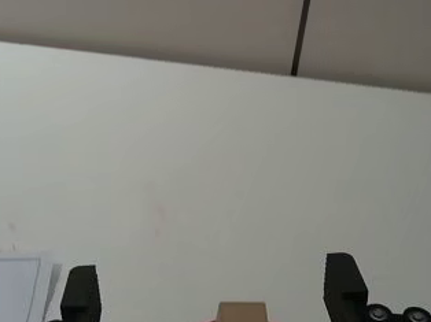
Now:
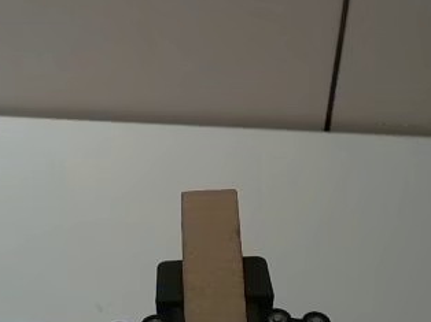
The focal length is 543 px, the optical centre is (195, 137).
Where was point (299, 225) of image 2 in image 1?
[247, 167]
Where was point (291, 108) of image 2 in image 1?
[255, 50]
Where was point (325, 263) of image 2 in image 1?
[270, 209]
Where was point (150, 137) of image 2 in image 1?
[96, 67]
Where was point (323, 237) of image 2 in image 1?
[271, 182]
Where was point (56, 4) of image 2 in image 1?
out of view
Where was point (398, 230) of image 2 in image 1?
[357, 182]
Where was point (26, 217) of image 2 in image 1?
out of view
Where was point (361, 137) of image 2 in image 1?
[328, 86]
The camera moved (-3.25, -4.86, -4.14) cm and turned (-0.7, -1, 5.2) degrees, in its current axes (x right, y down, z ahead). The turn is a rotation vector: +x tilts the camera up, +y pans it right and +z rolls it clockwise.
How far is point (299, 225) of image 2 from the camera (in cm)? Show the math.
Same point in image 1: (247, 167)
Lens distortion: small
Without the rotation = (247, 167) rotated by (0.7, 1, -5.2) degrees = (259, 155)
Shift in y = 155 - 225 = -70 px
Pixels from centre = 155 - 137 = 18 px
Depth = (focal length * move down - pixels from centre * move ahead) / shift = (543 * (-4.86) - 18 * (-4.14)) / (-70) = (-2638.98 - (-74.52)) / (-70) = -2564.46 / (-70) = 36.6 cm
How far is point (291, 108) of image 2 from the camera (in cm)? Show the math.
Same point in image 1: (255, 50)
Lens distortion: small
Without the rotation = (255, 50) rotated by (0.7, 1, -5.2) degrees = (256, 37)
Shift in y = 37 - 108 = -71 px
Pixels from centre = 37 - 137 = -100 px
Depth = (focal length * move down - pixels from centre * move ahead) / shift = (543 * (-4.86) - (-100) * (-4.14)) / (-71) = (-2638.98 - 414) / (-71) = -3052.98 / (-71) = 43.0 cm
